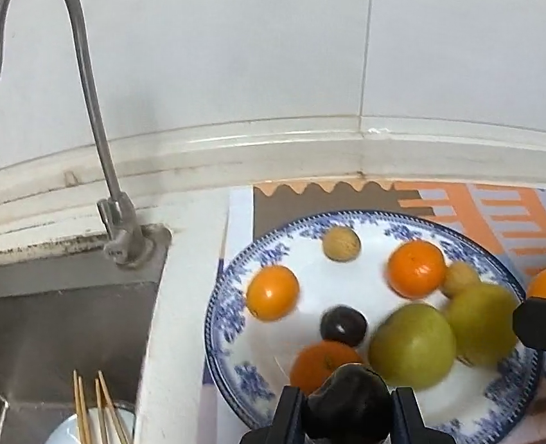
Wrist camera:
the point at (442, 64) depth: 338 mm
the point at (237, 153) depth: 381 mm
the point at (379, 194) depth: 357 mm
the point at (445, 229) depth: 296 mm
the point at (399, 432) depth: 85 mm
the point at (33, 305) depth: 326 mm
